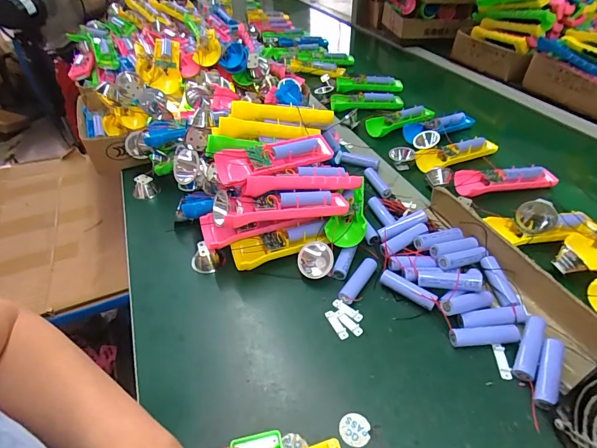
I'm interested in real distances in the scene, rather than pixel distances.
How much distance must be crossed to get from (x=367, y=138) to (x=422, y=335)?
1.526 ft

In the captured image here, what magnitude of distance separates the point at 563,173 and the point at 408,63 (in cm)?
54.5

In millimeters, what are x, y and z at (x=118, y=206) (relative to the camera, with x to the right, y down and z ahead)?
(-422, -42, 854)

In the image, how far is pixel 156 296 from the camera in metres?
0.446

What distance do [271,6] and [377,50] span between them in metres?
1.253

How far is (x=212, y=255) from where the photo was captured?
470 millimetres

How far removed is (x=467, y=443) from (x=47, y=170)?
110.9 centimetres

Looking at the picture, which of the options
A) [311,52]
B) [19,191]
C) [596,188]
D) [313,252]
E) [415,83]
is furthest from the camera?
[415,83]

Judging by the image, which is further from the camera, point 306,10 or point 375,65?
point 306,10

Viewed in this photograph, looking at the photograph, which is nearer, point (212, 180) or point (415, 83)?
point (212, 180)

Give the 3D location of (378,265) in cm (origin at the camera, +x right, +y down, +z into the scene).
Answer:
(10.1, 5.2, 46.0)

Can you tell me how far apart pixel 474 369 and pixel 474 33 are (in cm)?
86.4

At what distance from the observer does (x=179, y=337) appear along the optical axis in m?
0.398

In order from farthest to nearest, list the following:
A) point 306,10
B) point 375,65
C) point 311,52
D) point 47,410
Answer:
point 306,10
point 375,65
point 311,52
point 47,410

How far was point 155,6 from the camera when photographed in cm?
97.1

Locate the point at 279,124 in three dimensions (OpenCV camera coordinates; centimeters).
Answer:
(-2.8, -14.8, 54.2)

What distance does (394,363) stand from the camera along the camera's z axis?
36.9 centimetres

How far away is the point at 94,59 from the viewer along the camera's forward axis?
811 millimetres

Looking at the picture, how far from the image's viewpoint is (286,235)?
0.478 m

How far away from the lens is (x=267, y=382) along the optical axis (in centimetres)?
36.0

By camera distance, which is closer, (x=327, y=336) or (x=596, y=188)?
(x=327, y=336)

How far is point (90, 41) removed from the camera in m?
0.820

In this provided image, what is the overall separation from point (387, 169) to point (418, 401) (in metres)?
0.386
